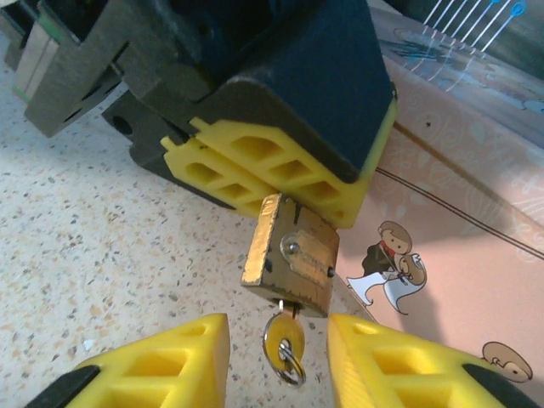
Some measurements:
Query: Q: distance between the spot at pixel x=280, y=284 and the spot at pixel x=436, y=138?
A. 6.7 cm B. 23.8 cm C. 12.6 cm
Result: A. 6.7 cm
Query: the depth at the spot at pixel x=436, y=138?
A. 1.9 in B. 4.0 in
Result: B. 4.0 in
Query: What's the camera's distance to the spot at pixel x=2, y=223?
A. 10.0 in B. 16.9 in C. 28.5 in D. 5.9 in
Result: D. 5.9 in
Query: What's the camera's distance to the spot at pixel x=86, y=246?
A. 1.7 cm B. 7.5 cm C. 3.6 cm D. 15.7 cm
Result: D. 15.7 cm
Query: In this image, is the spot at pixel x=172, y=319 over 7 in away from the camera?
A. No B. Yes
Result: A. No
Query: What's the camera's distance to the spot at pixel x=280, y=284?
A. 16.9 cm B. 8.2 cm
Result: B. 8.2 cm
